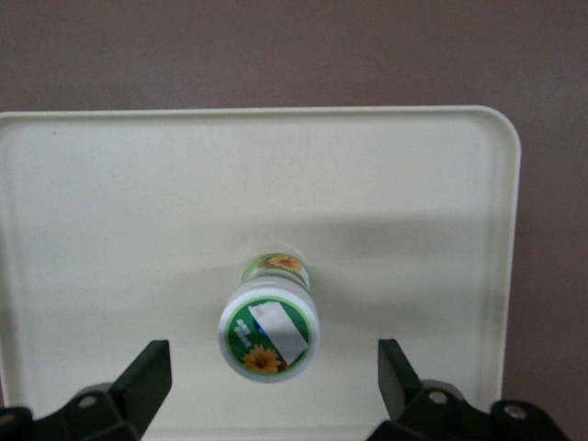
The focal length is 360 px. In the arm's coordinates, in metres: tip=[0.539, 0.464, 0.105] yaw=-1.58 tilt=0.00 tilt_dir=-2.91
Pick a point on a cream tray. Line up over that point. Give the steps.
Cream tray: at (109, 201)
Going straight down, the gripper lands at: (279, 316)
Error right in the image ≈ -0.129 m
Error up in the image ≈ 0.055 m
Image right, in the arm's axes = (cos(yaw), sin(yaw)) = (cos(-1.58), sin(-1.58)) = (-0.009, -1.000)
Image up, in the arm's axes = (-sin(yaw), cos(yaw)) = (1.000, -0.009)
Move = error right × image right + error up × image up = -0.129 × (-0.009, -1.000) + 0.055 × (1.000, -0.009) = (0.056, 0.129) m
New position = tip + move = (0.539, 0.464) + (0.056, 0.129) = (0.595, 0.593) m
Length of the move = √(0.056² + 0.129²) = 0.141 m
Lined up to begin with (within 0.02 m)? 0.141 ≥ 0.02, so no
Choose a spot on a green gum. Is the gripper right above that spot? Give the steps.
Green gum: at (271, 329)
Going straight down, the gripper lands at: (279, 316)
Error right in the image ≈ -0.005 m
Error up in the image ≈ -0.007 m
Image right, in the arm's axes = (cos(yaw), sin(yaw)) = (cos(-1.58), sin(-1.58)) = (-0.009, -1.000)
Image up, in the arm's axes = (-sin(yaw), cos(yaw)) = (1.000, -0.009)
Move = error right × image right + error up × image up = -0.005 × (-0.009, -1.000) + (-0.007) × (1.000, -0.009) = (-0.007, 0.005) m
New position = tip + move = (0.539, 0.464) + (-0.007, 0.005) = (0.532, 0.469) m
Length of the move = √((-0.007)² + 0.005²) = 0.009 m
Lined up (within 0.02 m)? 0.009 < 0.02, so yes
